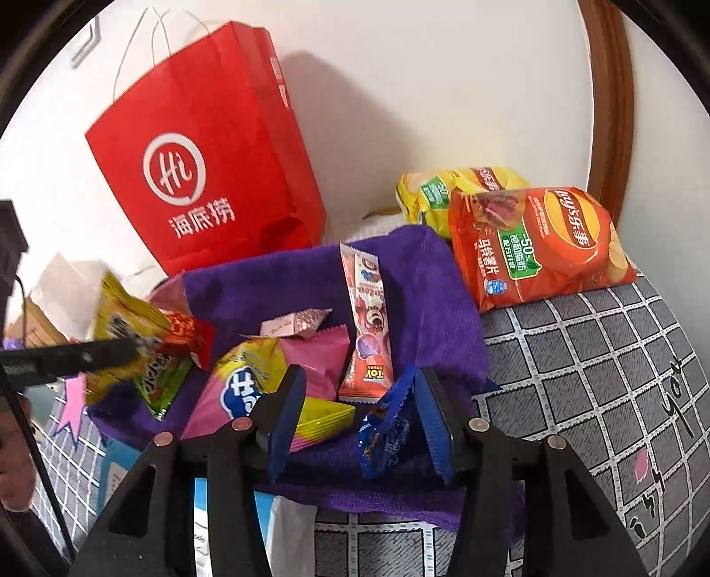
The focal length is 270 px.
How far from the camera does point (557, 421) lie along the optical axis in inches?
5.08

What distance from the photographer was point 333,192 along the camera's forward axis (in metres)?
0.360

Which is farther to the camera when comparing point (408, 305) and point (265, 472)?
point (408, 305)

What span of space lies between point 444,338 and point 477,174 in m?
0.214

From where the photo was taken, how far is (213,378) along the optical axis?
0.447 ft

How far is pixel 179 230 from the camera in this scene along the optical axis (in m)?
0.263

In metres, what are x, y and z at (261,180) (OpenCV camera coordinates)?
(-0.093, -0.114, 0.228)

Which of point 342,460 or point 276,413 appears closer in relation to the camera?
point 276,413

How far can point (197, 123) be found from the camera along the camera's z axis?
175mm

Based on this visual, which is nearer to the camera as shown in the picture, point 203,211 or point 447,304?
point 447,304

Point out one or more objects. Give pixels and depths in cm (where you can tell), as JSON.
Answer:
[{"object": "purple cloth-lined basket", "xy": [426, 302], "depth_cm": 18.9}, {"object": "checked cloth", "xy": [590, 355], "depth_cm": 15.2}, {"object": "red paper bag", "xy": [209, 178], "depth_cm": 21.8}, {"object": "blue packet", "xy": [386, 431]}]

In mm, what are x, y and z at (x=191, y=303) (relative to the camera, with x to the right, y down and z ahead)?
(-196, 2, 273)

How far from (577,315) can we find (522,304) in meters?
0.055

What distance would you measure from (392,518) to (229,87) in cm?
33.1

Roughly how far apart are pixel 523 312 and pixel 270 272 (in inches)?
9.25

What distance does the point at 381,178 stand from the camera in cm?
34.8

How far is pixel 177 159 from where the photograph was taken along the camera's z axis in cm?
19.7

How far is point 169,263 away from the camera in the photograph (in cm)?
30.1
